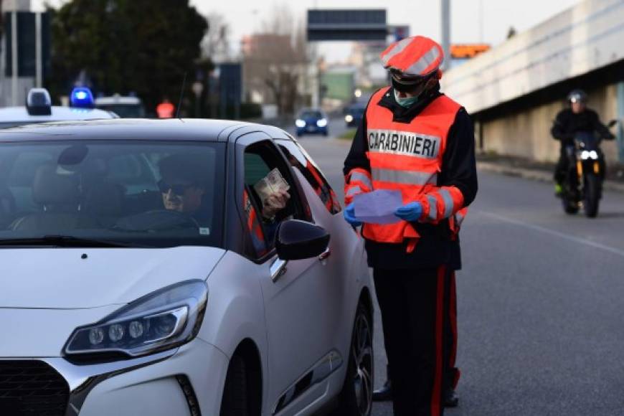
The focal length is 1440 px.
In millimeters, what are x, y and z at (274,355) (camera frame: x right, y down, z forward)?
(-133, 521, 5094)

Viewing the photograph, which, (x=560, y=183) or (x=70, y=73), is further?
(x=70, y=73)

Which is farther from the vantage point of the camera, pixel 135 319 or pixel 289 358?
pixel 289 358

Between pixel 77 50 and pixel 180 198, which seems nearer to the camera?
pixel 180 198

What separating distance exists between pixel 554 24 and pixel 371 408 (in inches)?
1045

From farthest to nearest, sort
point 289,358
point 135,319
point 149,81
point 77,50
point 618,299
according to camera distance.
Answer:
point 149,81
point 77,50
point 618,299
point 289,358
point 135,319

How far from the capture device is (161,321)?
442 cm

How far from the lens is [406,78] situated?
5.98 m

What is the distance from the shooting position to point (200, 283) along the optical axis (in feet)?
15.2

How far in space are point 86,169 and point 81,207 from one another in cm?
23

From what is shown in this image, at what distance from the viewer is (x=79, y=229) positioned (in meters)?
5.31

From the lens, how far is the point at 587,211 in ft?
62.8

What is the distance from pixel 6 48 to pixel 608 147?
14.3 meters

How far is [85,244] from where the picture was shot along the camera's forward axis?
5.09m

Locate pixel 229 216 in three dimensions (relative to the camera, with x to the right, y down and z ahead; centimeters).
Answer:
(-30, 3, 525)

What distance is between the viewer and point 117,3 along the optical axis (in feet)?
189

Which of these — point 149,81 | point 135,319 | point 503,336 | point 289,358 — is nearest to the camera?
point 135,319

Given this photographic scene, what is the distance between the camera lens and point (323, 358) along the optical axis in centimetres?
595

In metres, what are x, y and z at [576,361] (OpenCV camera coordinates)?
(1.57, 0.91, 8.54)

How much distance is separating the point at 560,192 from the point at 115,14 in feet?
129

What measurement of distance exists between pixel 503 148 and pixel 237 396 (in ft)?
123

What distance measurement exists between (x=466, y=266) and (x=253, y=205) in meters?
8.49

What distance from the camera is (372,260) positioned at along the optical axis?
611 cm
